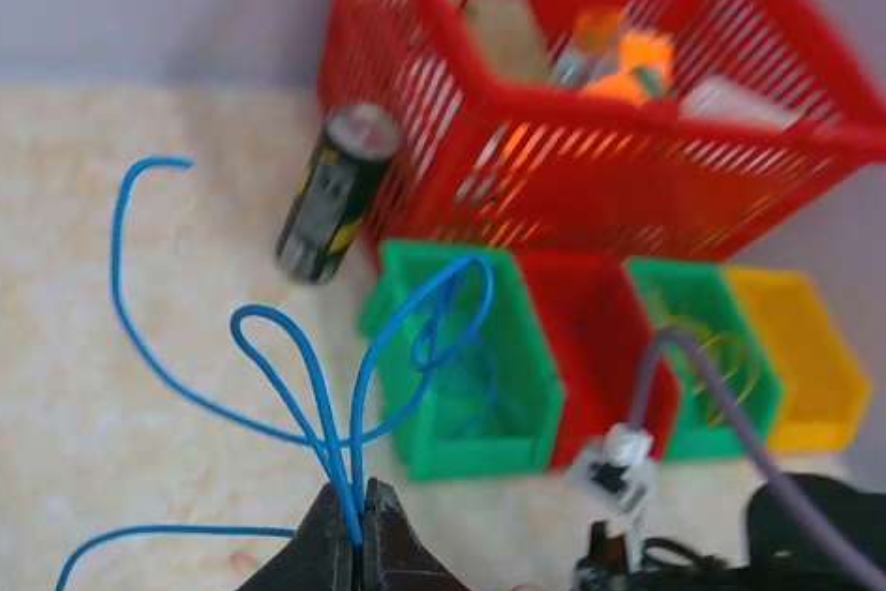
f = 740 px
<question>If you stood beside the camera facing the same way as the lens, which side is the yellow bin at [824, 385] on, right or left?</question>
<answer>right</answer>
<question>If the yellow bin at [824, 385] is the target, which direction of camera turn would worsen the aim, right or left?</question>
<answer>left</answer>
